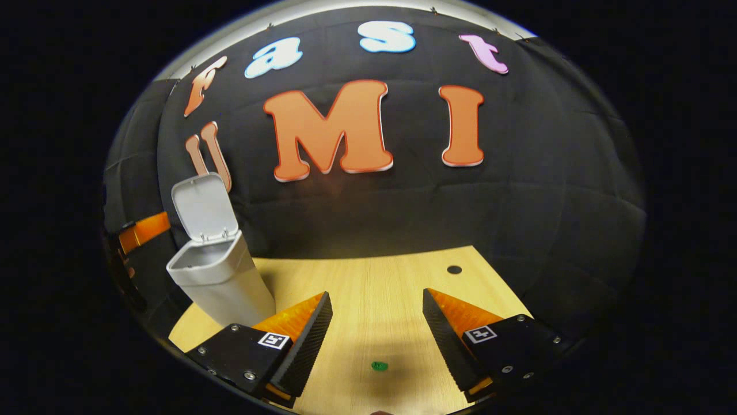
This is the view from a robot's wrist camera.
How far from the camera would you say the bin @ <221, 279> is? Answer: Approx. 25.0 cm.
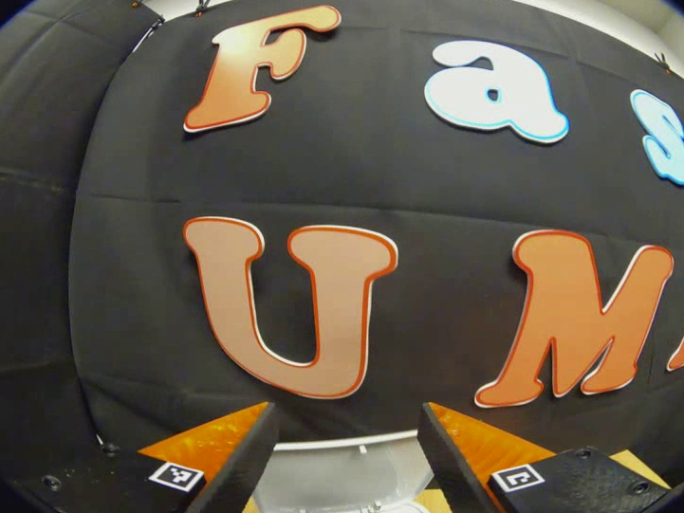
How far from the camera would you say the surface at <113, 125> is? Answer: Approx. 44.4 cm.
